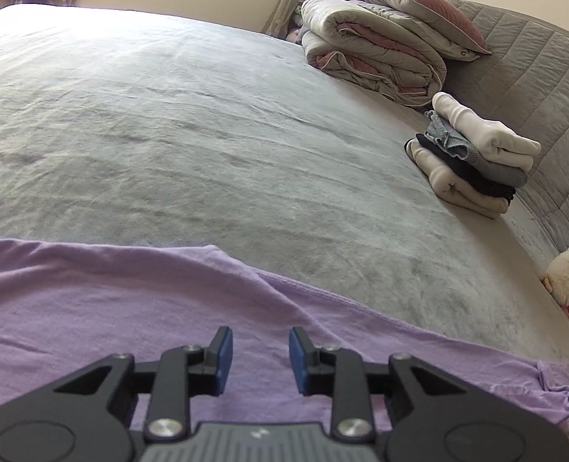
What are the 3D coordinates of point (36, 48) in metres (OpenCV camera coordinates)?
(-0.518, -0.415, 0.460)

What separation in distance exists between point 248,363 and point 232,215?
5.26 inches

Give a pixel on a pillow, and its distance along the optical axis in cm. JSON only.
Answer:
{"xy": [424, 7], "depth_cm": 82.6}

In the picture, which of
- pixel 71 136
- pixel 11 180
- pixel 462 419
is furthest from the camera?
pixel 71 136

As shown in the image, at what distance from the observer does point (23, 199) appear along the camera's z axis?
19.4cm

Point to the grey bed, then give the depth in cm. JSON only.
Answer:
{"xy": [178, 135], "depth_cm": 34.0}

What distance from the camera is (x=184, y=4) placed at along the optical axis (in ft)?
6.188

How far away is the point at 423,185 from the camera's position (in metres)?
0.508

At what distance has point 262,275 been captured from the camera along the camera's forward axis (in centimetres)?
22.5

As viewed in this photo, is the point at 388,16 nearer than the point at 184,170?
No

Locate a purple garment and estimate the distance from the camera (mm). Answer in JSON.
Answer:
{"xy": [90, 319], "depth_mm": 150}

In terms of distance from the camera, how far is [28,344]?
4.81 inches

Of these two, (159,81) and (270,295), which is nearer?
(270,295)

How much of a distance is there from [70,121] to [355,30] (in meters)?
0.938

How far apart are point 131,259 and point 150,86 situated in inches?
14.15

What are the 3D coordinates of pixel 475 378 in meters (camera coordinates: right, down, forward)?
(0.170, 0.123, 0.224)

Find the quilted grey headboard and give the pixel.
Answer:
[544,84]

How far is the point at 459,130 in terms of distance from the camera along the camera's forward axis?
1.591ft

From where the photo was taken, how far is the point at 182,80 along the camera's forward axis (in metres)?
0.490

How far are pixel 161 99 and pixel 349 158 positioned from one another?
28.4 cm

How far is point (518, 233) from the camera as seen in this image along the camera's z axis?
0.579m
